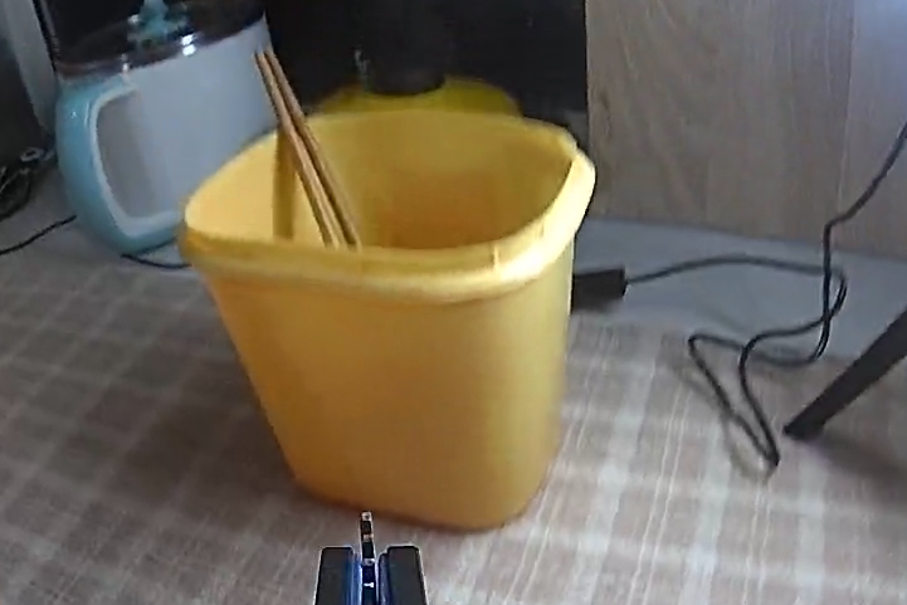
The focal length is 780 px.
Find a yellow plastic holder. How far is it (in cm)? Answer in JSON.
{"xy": [408, 360], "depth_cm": 25.9}
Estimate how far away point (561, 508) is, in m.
0.325
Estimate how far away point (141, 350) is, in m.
0.467
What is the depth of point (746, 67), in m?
0.415
